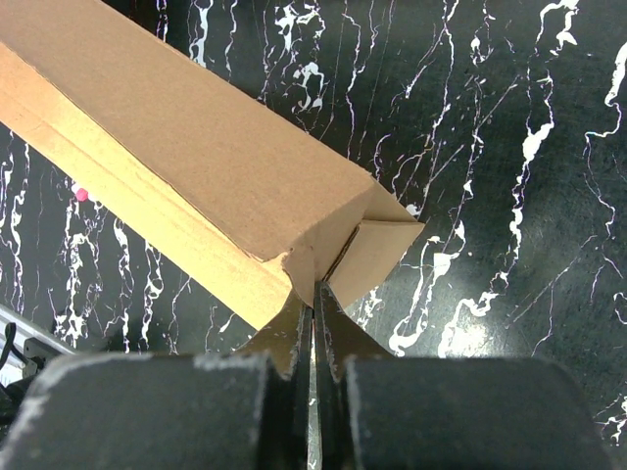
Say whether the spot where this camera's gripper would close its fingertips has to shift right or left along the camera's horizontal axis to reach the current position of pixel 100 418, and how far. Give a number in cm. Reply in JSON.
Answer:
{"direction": "left", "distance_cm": 1.6}

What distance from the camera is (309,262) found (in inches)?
4.54

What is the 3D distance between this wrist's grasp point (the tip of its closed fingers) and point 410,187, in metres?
0.19

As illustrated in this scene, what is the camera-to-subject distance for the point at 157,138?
119 mm

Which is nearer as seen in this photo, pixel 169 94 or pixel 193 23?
pixel 169 94

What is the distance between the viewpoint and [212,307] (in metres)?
0.41

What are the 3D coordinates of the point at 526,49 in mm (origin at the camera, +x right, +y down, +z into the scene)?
(147, -133, 267)

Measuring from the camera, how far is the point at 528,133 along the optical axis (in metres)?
0.27

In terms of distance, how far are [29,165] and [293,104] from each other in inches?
16.33

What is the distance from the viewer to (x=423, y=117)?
11.79 inches

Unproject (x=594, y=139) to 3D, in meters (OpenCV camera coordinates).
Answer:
(0.186, -0.067, 0.254)

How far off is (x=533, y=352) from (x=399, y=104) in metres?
0.21

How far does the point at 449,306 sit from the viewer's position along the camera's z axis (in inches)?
11.94

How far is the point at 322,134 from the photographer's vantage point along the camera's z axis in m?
0.34

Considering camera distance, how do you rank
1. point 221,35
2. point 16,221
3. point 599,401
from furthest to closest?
1. point 16,221
2. point 221,35
3. point 599,401

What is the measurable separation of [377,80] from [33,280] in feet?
1.78

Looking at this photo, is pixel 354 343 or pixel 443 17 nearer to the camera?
pixel 354 343

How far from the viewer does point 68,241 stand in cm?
50.1

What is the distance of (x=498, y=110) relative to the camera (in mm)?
277

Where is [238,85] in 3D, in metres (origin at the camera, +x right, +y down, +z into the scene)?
(-0.076, -0.148, 0.369)

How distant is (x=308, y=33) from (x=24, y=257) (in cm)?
50.8

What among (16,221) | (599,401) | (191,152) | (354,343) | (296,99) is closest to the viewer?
(354,343)

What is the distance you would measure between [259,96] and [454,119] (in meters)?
0.18

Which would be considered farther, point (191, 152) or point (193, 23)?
point (193, 23)

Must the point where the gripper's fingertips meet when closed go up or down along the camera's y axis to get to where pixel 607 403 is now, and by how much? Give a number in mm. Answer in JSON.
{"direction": "down", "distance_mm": 95}

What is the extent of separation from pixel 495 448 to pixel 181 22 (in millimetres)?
461

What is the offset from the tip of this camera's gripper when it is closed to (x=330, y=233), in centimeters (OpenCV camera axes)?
(0.6, -2.1, -3.0)
